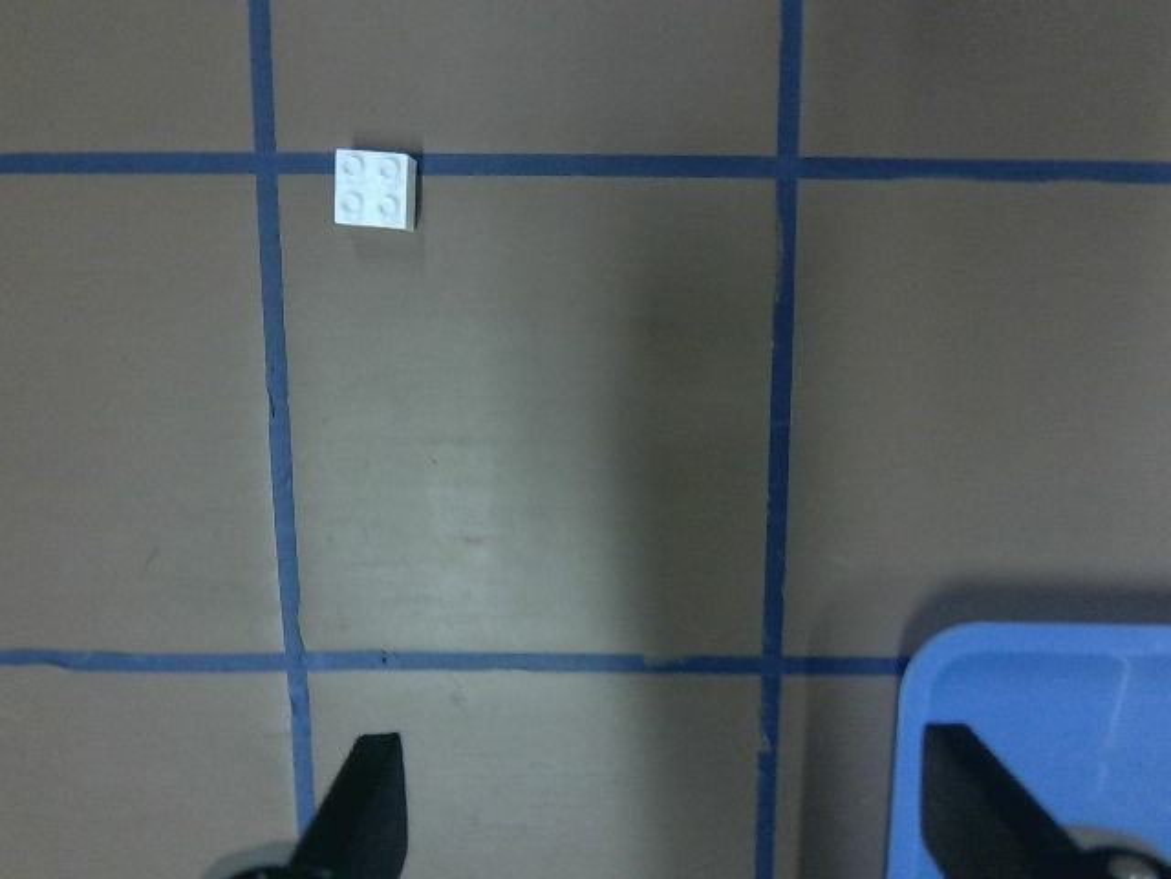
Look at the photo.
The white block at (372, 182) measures 1.4 inches across.
